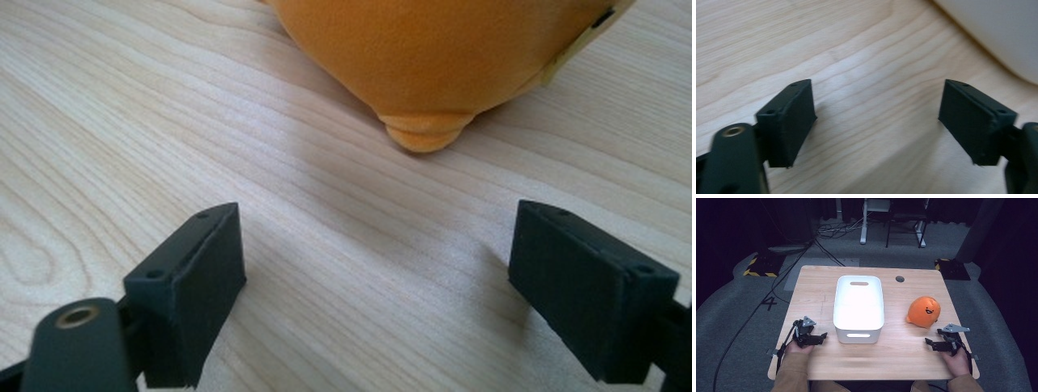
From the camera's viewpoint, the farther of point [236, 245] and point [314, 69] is point [314, 69].
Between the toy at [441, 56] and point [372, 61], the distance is 0.7 inches.
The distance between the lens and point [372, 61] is 3.7 inches.
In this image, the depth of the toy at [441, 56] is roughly 3.5 inches.
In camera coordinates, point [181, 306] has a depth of 2.4 inches.
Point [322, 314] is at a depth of 4.1 inches.
